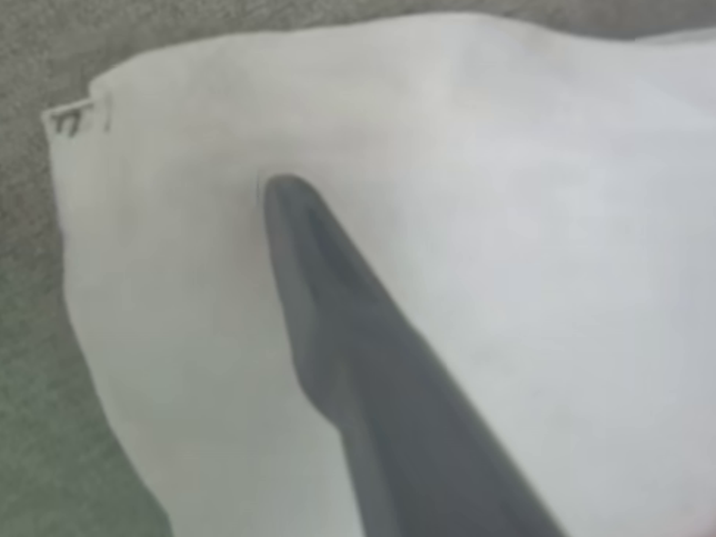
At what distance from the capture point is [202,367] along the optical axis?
11.4 cm

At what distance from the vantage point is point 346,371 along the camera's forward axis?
80 millimetres

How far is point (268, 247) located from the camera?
112 mm

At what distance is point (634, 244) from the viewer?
0.128 metres

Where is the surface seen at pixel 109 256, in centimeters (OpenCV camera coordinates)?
(-3.7, -0.1, 10.6)

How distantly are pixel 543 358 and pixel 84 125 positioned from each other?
0.081 metres

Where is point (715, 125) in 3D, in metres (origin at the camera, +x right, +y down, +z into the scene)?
(0.054, -0.023, 0.125)

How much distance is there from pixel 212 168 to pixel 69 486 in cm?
5.4

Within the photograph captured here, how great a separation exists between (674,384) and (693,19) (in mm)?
59

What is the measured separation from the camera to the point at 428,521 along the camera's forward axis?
0.069 m

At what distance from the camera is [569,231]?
0.124 meters

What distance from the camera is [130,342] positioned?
11.0 centimetres

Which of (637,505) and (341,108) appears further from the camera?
(637,505)

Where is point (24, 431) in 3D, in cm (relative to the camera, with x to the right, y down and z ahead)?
(-5.0, 2.6, 10.7)

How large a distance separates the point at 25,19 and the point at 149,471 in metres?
0.072

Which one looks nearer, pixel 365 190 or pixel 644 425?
pixel 365 190

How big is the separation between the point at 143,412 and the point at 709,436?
92mm

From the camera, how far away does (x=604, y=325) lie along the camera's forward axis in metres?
0.131

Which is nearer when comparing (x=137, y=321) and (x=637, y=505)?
(x=137, y=321)

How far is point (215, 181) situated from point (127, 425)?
1.60 inches

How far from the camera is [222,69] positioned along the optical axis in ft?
0.341
